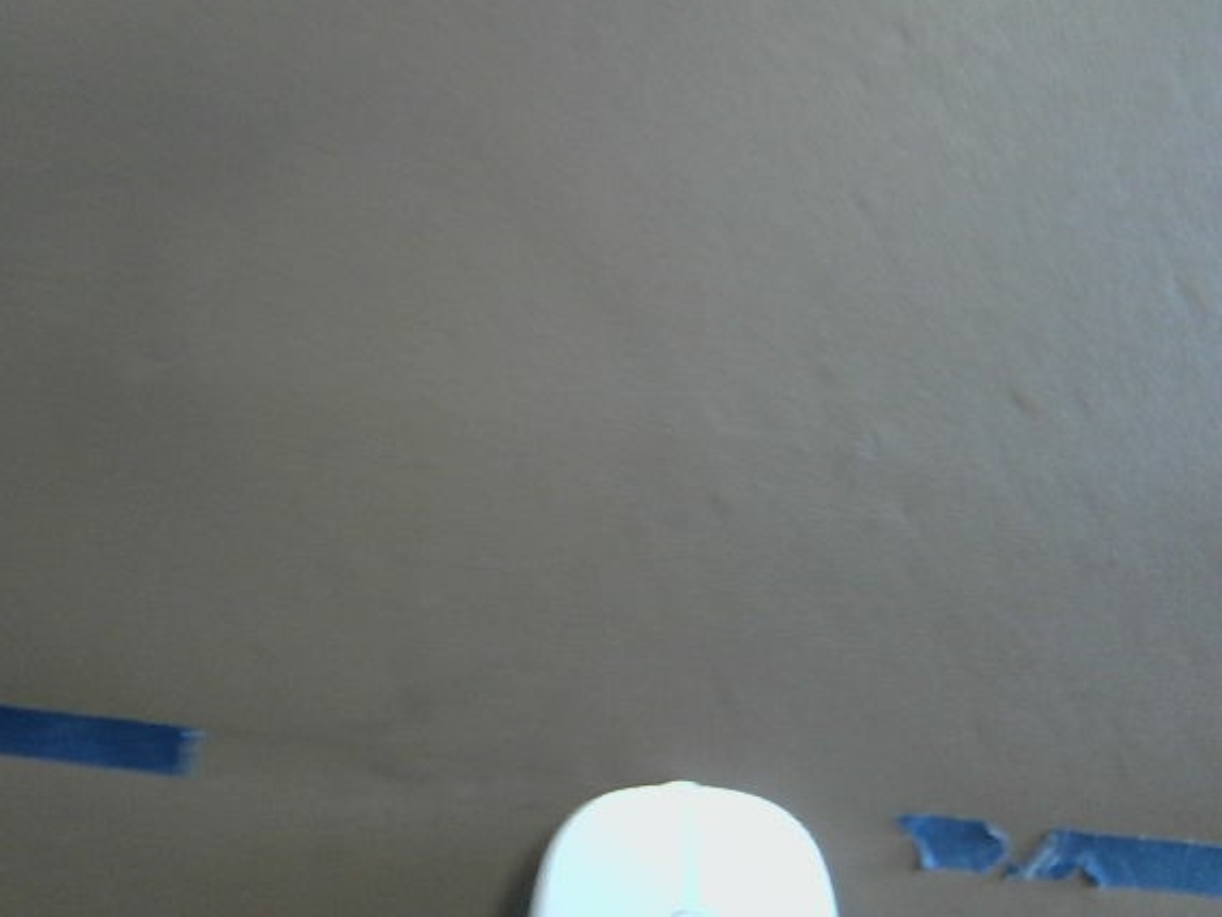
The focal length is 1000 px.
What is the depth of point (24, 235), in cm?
21.7
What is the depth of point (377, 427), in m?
0.212
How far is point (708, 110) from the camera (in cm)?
22.0
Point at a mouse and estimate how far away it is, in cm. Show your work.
Pixel: (678, 847)
Endpoints: (547, 849), (818, 849)
Size in pixels = 818 - 547 = 271 px
Physical size ≈ 5.1 cm
Distance from the camera = focal length * physical size / size in pixels = 1000 * 5.1 / 271 = 18.8 cm
